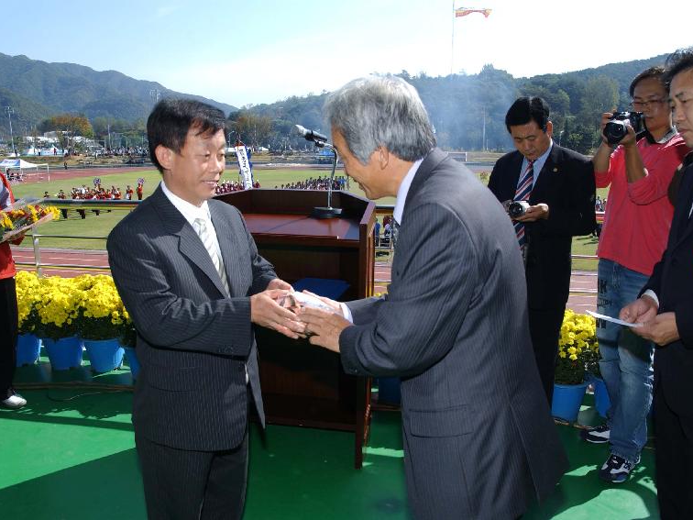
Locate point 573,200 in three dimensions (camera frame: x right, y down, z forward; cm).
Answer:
(126, -33, 301)

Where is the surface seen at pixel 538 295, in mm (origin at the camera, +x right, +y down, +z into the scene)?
(1068, 199, 3026)

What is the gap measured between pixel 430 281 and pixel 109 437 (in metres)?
2.85

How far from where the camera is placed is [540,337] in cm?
313

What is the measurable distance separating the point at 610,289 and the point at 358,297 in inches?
55.5

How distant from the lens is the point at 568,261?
307 centimetres

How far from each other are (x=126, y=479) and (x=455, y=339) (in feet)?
7.73

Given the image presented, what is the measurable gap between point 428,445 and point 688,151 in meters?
2.24

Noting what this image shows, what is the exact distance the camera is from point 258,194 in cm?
364

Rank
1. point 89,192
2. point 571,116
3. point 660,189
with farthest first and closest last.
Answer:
point 571,116 > point 89,192 > point 660,189

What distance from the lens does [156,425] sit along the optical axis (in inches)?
72.7

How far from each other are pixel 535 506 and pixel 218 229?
202cm

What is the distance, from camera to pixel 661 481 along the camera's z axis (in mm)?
2062

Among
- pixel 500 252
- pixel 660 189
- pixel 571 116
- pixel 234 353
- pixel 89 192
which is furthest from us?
pixel 571 116

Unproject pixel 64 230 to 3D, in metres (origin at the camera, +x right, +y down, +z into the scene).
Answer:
(-11.21, -1.17, 21.85)

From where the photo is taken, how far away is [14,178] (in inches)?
2084

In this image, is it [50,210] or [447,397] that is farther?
[50,210]

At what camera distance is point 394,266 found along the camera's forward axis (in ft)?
4.48

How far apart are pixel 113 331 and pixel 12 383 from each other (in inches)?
28.5

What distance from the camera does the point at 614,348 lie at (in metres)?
3.17

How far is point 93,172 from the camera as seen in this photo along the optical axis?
6525cm

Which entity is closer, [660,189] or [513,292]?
[513,292]

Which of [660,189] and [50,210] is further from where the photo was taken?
[50,210]
